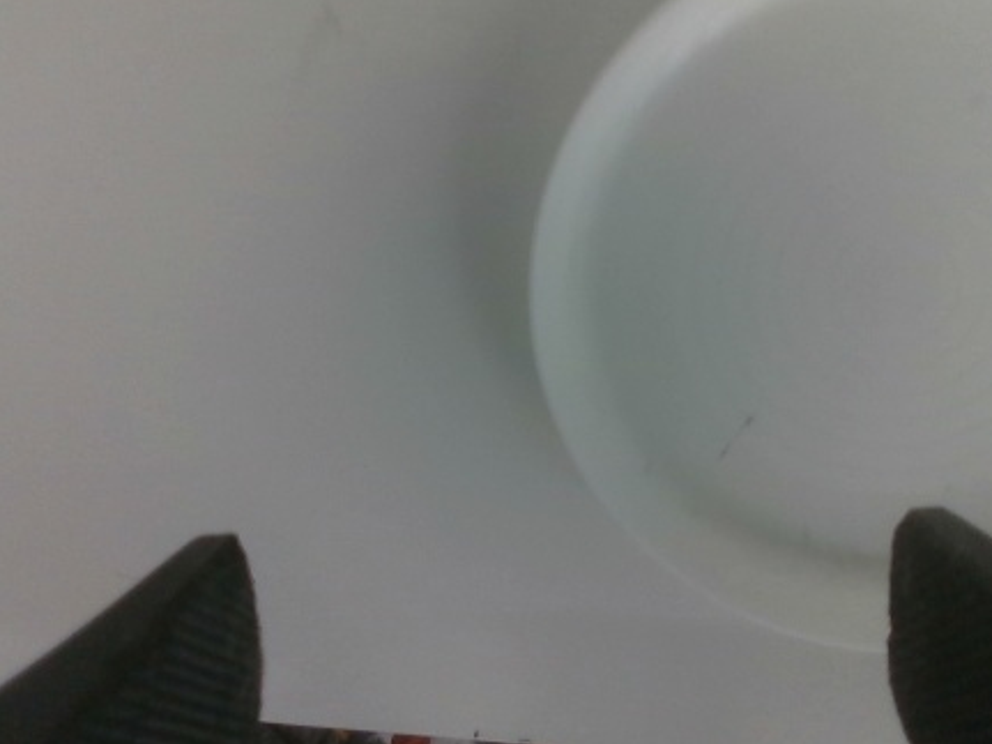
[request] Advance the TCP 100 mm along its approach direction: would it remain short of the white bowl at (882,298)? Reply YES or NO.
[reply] YES
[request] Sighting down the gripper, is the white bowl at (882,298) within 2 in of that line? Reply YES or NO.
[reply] NO
